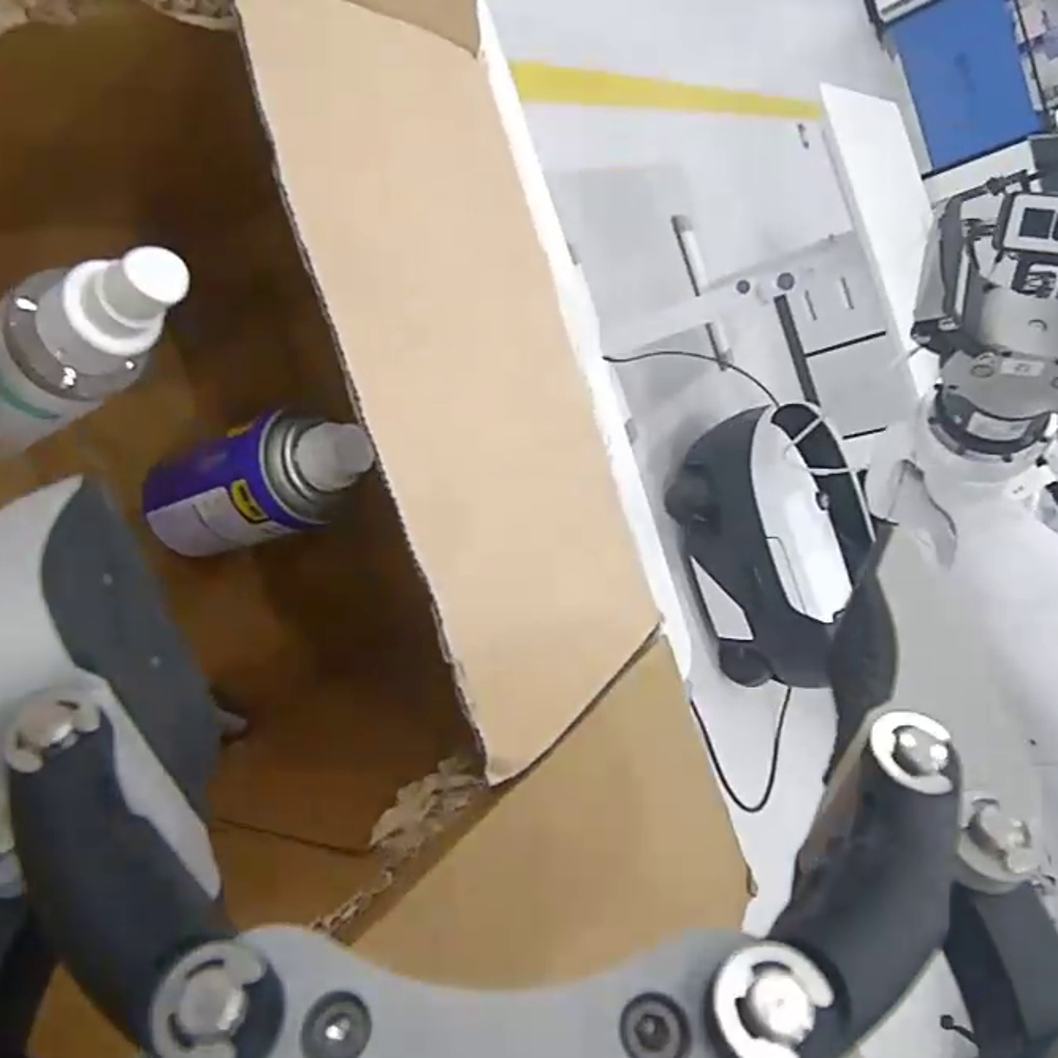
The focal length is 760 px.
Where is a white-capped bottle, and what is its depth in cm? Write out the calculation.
Location: (60, 342)
Edges: (16, 285), (97, 404)
Size in the image = sqrt((97 - 16)^2 + (404 - 285)^2) = 144 px
Physical size: about 3.9 cm
Distance = focal length * physical size / size in the image = 760 * 3.9 / 144 = 20.6 cm
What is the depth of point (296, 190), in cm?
19.0
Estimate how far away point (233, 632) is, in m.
0.329
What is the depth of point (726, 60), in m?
2.871
